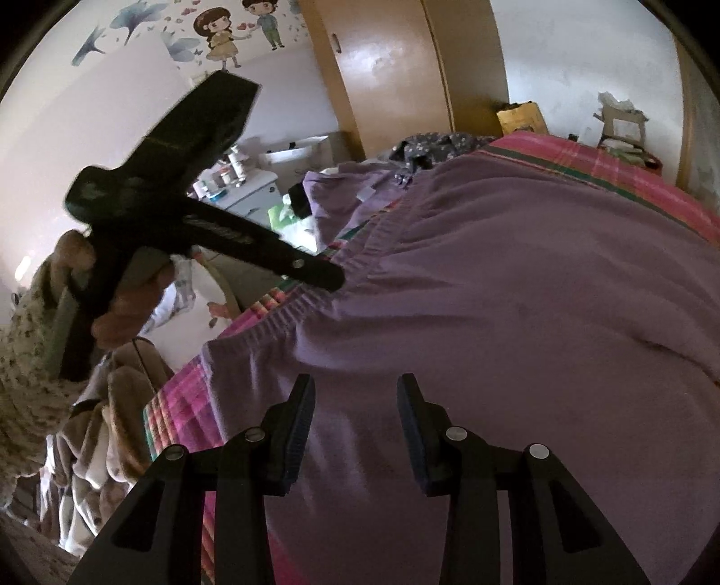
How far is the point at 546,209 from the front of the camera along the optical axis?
19.6cm

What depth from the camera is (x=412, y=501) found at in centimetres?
10.1

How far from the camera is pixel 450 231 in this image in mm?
207

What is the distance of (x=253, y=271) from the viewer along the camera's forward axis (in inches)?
42.87

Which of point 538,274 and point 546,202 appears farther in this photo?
point 546,202

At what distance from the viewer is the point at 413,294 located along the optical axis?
177 millimetres

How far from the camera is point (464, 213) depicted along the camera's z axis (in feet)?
0.701

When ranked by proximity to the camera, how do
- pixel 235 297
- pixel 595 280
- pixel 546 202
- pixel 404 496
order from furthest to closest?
pixel 235 297 > pixel 546 202 > pixel 595 280 > pixel 404 496

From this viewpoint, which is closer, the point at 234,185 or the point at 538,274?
the point at 538,274

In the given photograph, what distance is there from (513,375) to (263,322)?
0.162 metres

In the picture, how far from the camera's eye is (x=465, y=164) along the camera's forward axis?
248 mm

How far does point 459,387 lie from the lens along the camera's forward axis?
0.131 m

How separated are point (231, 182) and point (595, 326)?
4.181ft

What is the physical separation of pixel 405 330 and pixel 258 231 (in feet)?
0.332

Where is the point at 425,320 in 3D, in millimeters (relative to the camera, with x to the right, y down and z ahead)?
(39, 6, 163)

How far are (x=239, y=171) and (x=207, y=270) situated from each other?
0.473 metres

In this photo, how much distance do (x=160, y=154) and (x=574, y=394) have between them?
22.0cm

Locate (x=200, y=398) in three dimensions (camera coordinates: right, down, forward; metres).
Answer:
(-0.121, 0.068, 0.179)

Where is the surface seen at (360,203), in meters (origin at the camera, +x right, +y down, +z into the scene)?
(0.002, -0.186, 0.465)

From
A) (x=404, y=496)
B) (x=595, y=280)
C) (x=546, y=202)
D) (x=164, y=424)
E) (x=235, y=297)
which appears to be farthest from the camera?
(x=235, y=297)

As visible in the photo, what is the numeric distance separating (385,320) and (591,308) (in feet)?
0.446

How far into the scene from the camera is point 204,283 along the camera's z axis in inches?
34.42

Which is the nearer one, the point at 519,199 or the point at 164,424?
the point at 164,424
